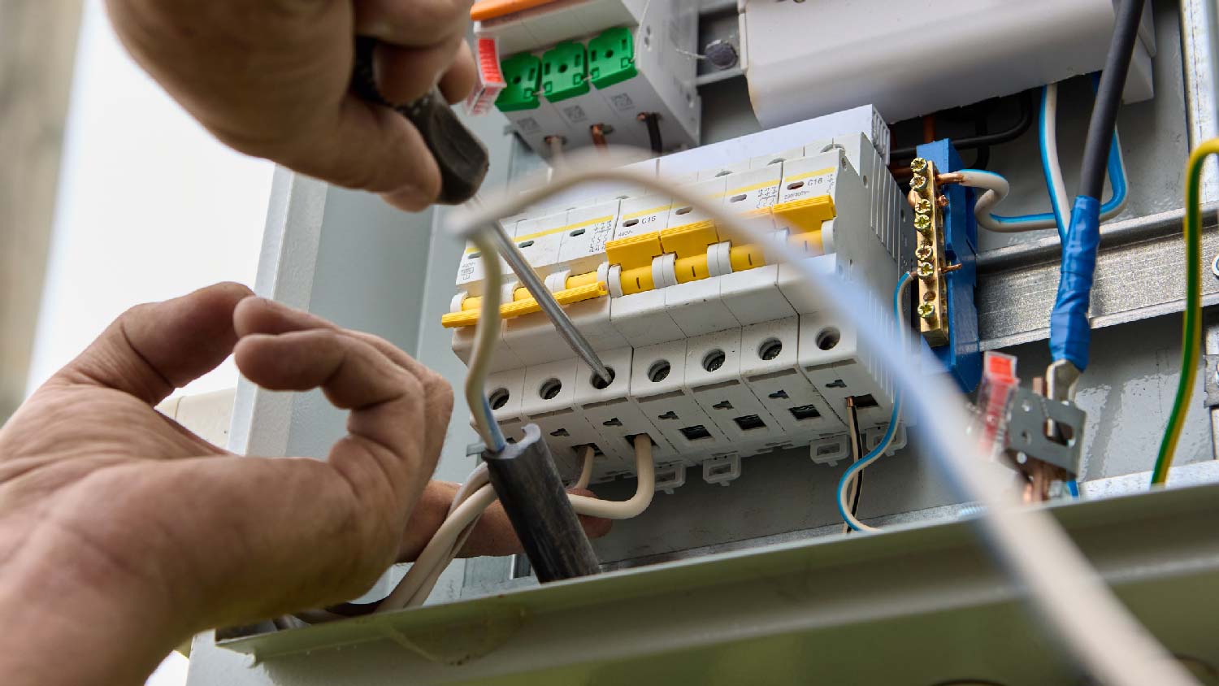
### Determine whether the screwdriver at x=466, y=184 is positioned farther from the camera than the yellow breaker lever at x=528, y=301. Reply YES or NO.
NO

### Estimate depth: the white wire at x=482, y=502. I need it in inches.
22.5

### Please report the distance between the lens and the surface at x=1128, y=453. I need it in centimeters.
63.4

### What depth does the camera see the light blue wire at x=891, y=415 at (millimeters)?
640

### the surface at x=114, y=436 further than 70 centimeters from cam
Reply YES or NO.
NO

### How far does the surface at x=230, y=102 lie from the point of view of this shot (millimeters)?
458

